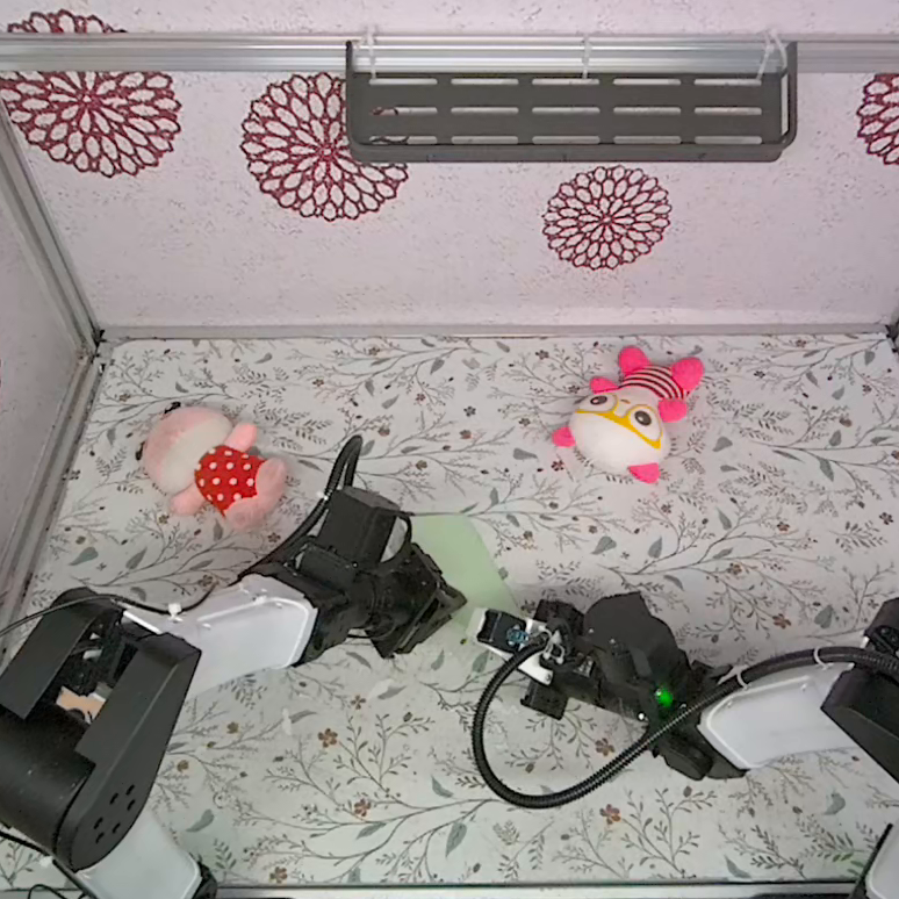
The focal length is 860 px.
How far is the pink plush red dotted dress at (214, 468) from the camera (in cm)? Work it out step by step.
Opposite edges: (198, 519), (231, 418)
Real size ≈ 12.5 cm
Apparent size = sqrt((231 - 198)^2 + (519 - 418)^2) = 106 px
Depth = focal length * real size / apparent size = 860 * 12.5 / 106 = 101.4 cm
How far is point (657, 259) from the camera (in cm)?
121.2
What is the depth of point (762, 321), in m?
1.28
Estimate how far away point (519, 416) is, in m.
1.15
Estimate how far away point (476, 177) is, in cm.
109.8
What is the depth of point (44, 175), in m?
1.08
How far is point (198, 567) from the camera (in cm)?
100.1
